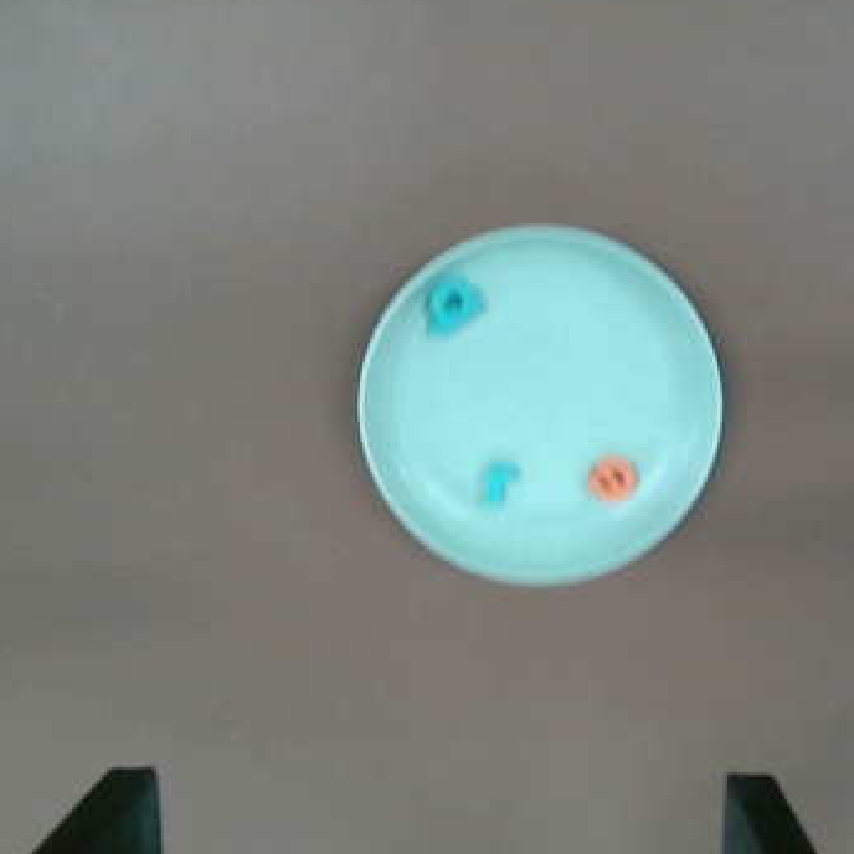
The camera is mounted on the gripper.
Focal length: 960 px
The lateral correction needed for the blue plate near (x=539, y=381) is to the right.
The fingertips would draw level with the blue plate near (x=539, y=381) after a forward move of 0.386 m.
